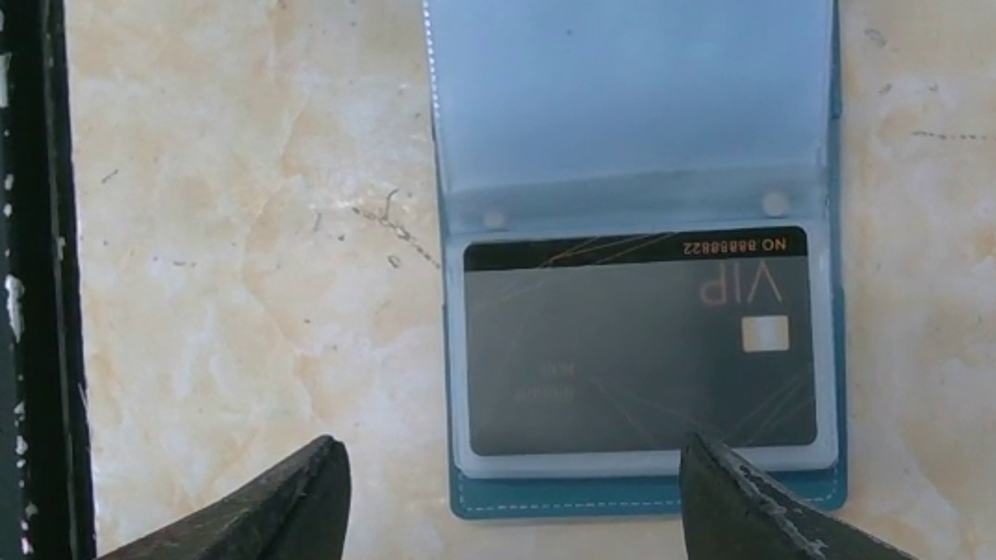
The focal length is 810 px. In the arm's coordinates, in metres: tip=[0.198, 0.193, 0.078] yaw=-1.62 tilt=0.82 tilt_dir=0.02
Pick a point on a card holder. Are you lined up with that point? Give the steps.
Card holder: pixel (629, 28)
Going straight down, the gripper lands at: (532, 415)
Error right in the image ≈ 0.022 m
Error up in the image ≈ 0.092 m
Image right, in the arm's axes = (cos(yaw), sin(yaw)) = (cos(-1.62), sin(-1.62)) = (-0.049, -0.999)
Image up, in the arm's axes = (-sin(yaw), cos(yaw)) = (0.999, -0.049)
Move = error right × image right + error up × image up = 0.022 × (-0.049, -0.999) + 0.092 × (0.999, -0.049) = (0.091, -0.026) m
Goal = tip + move = (0.198, 0.193) + (0.091, -0.026) = (0.289, 0.167) m
Length of the move = √(0.091² + (-0.026)²) = 0.095 m
Lined up (within 0.02 m)? 0.095 ≥ 0.02, so no
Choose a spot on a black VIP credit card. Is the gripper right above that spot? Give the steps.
Black VIP credit card: pixel (640, 330)
Going straight down, the gripper lands at: (532, 415)
Error right in the image ≈ 0.027 m
Error up in the image ≈ 0.021 m
Image right, in the arm's axes = (cos(yaw), sin(yaw)) = (cos(-1.62), sin(-1.62)) = (-0.049, -0.999)
Image up, in the arm's axes = (-sin(yaw), cos(yaw)) = (0.999, -0.049)
Move = error right × image right + error up × image up = 0.027 × (-0.049, -0.999) + 0.021 × (0.999, -0.049) = (0.020, -0.028) m
Goal = tip + move = (0.198, 0.193) + (0.020, -0.028) = (0.218, 0.165) m
Length of the move = √(0.020² + (-0.028)²) = 0.034 m
Lined up (within 0.02 m)? 0.034 ≥ 0.02, so no
